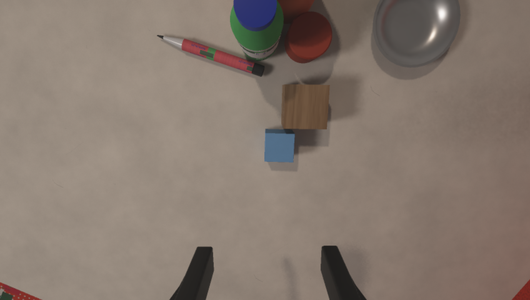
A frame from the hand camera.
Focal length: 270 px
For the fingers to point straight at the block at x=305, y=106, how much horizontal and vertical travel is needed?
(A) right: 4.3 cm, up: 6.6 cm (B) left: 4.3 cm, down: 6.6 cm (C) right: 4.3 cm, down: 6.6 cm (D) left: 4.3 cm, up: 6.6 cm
A
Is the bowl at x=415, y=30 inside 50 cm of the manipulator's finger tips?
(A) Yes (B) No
A
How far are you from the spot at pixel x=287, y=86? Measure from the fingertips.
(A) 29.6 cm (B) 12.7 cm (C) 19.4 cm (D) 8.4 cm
C
